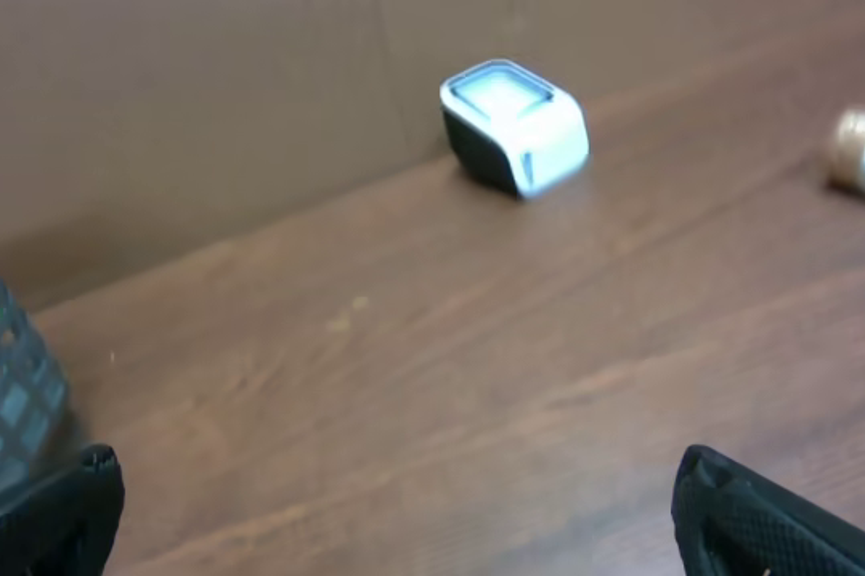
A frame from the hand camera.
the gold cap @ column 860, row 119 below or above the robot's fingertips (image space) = above
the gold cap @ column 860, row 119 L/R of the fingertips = right
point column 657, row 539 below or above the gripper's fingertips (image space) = below
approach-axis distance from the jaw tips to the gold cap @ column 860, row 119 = 29.0 centimetres
